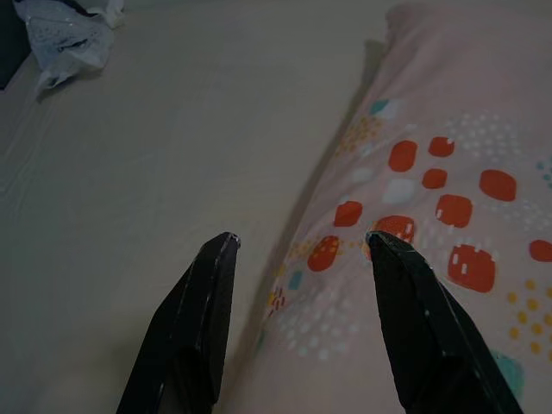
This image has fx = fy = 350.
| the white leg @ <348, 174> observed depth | Not found. |
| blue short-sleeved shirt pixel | Not in the image. |
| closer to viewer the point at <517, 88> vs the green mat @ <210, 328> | Not in this picture. |
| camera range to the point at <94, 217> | 49.4 cm. |
